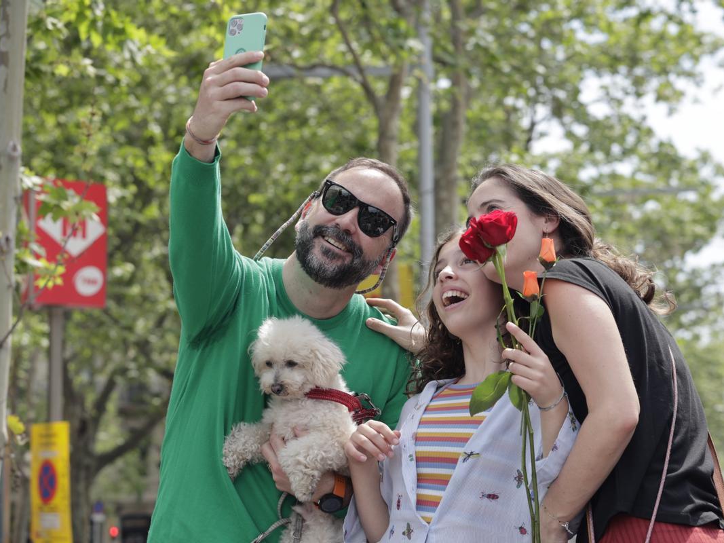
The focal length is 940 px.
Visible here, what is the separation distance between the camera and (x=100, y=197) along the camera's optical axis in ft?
34.2

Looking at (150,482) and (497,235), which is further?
(150,482)

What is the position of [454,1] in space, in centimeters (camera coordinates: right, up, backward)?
(132, 386, -1340)

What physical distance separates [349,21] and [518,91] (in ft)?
9.56

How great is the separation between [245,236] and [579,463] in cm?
1467

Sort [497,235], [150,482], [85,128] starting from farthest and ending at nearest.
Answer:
[150,482] → [85,128] → [497,235]

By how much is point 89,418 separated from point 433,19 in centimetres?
1309

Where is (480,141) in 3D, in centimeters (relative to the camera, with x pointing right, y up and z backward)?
(227, 250, -1803)

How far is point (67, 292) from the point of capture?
10979 mm

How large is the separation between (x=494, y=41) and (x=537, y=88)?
2.01m

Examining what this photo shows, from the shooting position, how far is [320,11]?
1333 cm

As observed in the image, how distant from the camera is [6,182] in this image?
16.6ft

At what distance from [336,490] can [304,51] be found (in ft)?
34.1

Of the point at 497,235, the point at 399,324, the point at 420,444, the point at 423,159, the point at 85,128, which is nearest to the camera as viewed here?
the point at 497,235

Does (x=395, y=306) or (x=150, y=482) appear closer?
(x=395, y=306)

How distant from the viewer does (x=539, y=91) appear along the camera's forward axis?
14737mm

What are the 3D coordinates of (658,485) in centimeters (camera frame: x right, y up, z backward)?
(81, -58, -256)

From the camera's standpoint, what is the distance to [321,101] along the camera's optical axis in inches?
660

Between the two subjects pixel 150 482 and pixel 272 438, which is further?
pixel 150 482

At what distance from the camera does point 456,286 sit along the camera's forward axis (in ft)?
11.0

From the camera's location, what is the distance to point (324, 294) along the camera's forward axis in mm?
3507

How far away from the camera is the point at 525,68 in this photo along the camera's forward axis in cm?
1351

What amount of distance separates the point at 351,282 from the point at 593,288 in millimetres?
1054
